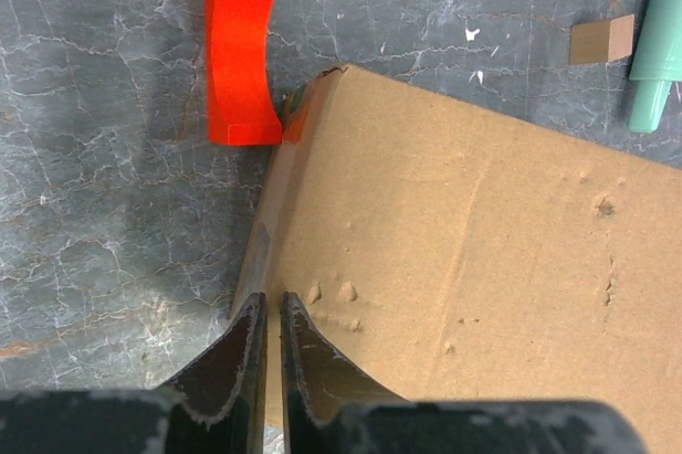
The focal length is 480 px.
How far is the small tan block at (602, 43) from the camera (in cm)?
28.8
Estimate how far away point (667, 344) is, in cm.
16.7
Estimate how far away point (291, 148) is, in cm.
16.8
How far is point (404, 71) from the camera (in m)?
0.254
